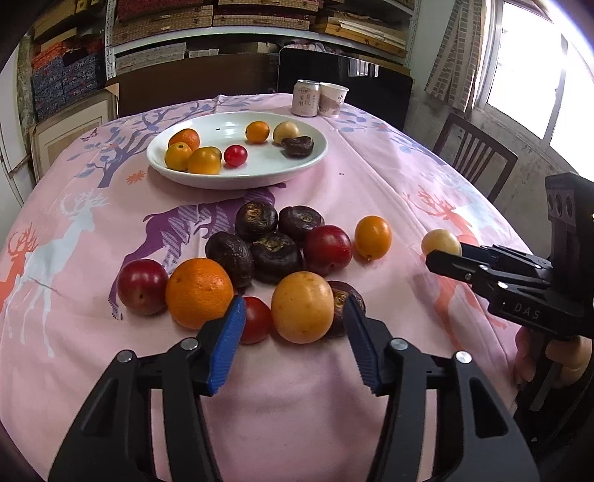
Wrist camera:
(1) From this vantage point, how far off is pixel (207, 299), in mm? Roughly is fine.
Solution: The depth is 124 millimetres.
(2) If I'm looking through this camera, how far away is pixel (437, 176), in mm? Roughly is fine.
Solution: I'd say 351 millimetres.
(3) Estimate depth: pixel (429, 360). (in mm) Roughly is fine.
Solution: Close to 67 millimetres.
